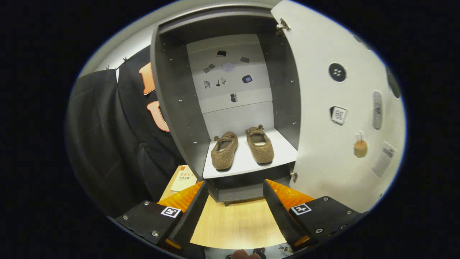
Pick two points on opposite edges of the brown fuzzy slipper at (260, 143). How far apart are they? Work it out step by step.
True size ≈ 7.0 cm
Opposite edges: (250, 148), (270, 140)
Size in the image = √((270 - 250)² + (148 - 140)²) = 22 px
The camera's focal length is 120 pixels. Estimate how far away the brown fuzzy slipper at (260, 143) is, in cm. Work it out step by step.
Depth = focal length × true size / size in the image = 120 × 7.0 / 22 = 38.2 cm
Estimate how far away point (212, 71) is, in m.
0.43
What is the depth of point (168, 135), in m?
0.78
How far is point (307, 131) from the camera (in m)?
0.27
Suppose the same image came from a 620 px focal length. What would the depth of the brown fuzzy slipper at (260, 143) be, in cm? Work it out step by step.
Depth = focal length × true size / size in the image = 620 × 7.0 / 22 = 197.3 cm
